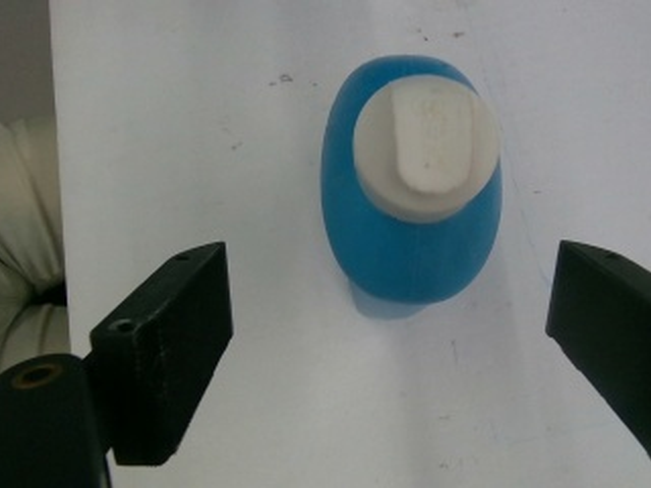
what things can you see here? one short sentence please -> a blue bottle with a white cap on a white surface, two black gripper fingers, and some beige fabric at the left edge.
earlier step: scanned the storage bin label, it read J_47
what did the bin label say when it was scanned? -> the bin label read J_47.
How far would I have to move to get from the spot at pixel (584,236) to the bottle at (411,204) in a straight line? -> 23.1cm
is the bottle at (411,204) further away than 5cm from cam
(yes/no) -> yes
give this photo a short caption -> blue bottle between open gripper fingers
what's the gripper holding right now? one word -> nothing
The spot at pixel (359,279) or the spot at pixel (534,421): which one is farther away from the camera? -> the spot at pixel (534,421)
